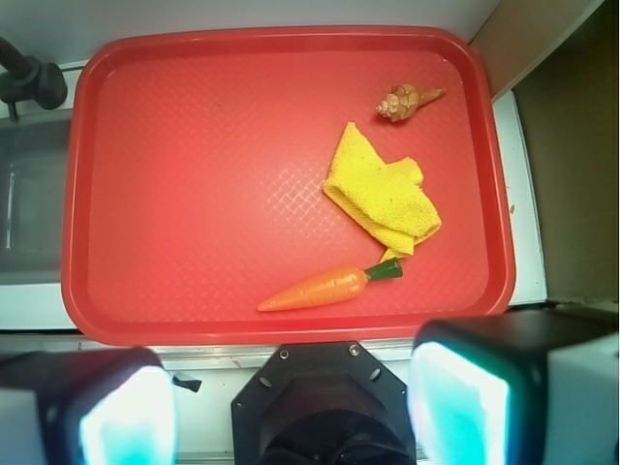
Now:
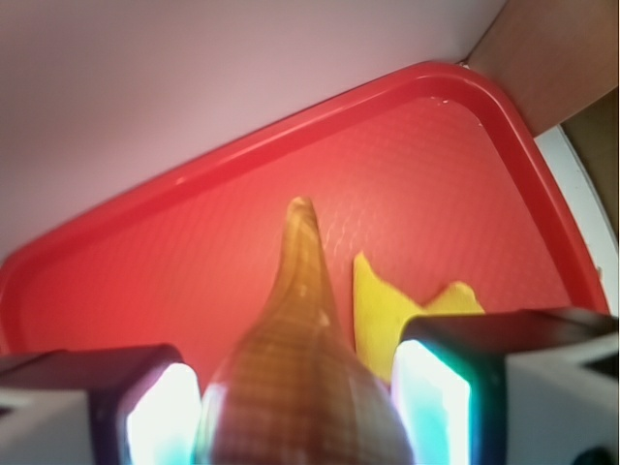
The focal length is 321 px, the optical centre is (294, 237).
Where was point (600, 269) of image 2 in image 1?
[512, 207]
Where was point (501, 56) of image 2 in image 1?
[487, 40]
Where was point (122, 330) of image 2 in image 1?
[169, 119]
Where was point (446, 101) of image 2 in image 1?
[444, 60]
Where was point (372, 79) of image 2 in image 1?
[401, 25]
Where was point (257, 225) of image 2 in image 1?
[291, 85]
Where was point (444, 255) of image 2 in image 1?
[407, 150]
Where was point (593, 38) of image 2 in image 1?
[536, 23]
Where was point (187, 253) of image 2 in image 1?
[237, 85]
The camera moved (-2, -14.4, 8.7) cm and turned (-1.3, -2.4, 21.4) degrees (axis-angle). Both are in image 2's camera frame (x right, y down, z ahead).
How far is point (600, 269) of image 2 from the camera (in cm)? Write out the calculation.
Same point in image 1: (512, 207)
Lens distortion: too large to triangulate
Estimated depth ≈ 21.9 cm
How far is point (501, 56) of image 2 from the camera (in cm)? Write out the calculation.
Same point in image 1: (487, 40)
Lens distortion: too large to triangulate
Estimated depth ≈ 20.3 cm
